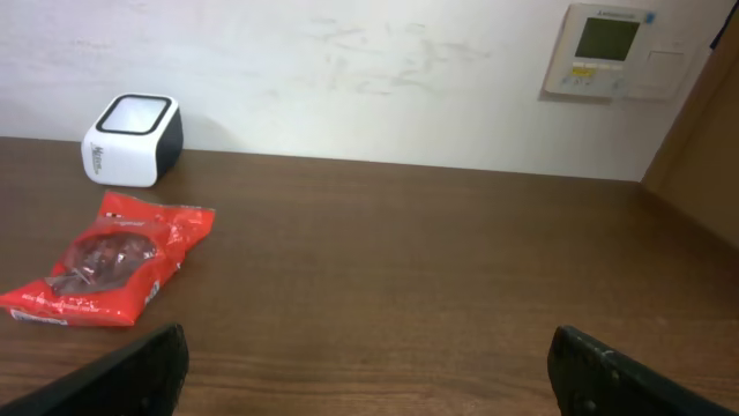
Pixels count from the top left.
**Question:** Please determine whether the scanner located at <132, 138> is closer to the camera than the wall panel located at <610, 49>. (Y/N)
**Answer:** Y.

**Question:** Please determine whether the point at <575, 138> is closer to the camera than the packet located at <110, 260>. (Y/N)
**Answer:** N.

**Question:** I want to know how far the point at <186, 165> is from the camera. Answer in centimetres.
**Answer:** About 55.6 cm.

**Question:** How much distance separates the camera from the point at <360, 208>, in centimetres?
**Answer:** About 49.7 cm.

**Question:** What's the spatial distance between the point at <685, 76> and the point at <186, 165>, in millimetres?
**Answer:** About 807 mm.

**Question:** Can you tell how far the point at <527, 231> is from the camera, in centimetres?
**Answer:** About 48.8 cm.

